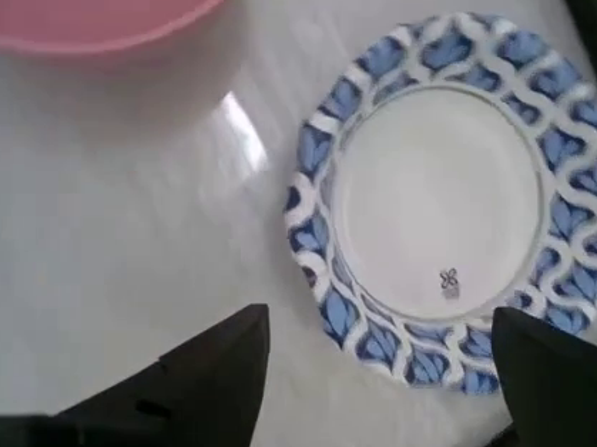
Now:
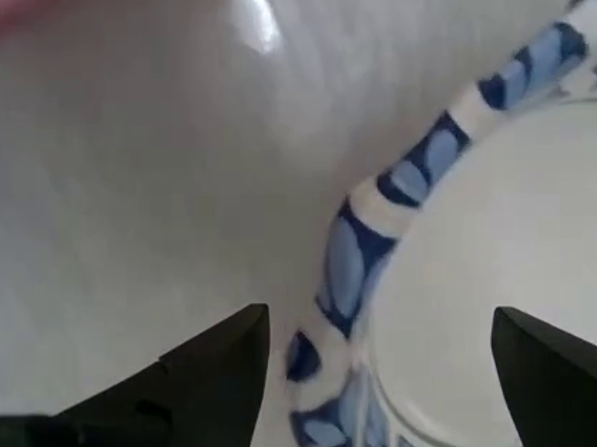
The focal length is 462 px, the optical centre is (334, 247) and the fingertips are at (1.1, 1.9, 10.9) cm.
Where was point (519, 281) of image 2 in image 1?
[425, 214]
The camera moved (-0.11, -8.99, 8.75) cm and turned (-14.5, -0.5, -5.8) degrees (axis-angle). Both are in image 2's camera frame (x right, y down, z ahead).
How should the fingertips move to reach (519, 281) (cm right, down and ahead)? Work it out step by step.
Same point in image 1: (425, 214)
Lens distortion: small
Without the rotation = (425, 214) rotated by (14.5, 0.5, 5.8) degrees = (443, 102)
Shift in y = 102 - 281 = -179 px
Pixels from centre = 102 - 247 = -145 px
Depth = (focal length * move down - pixels from centre * move ahead) / shift = (462 * (-8.99) - (-145) * 8.75) / (-179) = (-4153.38 - (-1268.75)) / (-179) = -2884.63 / (-179) = 16.1 cm
Right of the camera = (x - centre x) * depth / focal length = (519 - 334) * 16.1 / 462 = 6.4 cm
Down from the camera = (y - centre y) * depth / focal length = (281 - 247) * 16.1 / 462 = 1.2 cm
Offset = (right, down, depth) - fingertips = (6.4, 1.2, 16.1) - (1.1, 1.9, 10.9) = (5.3, -0.7, 5.2) cm
Would closing now pinch that exact spot? no
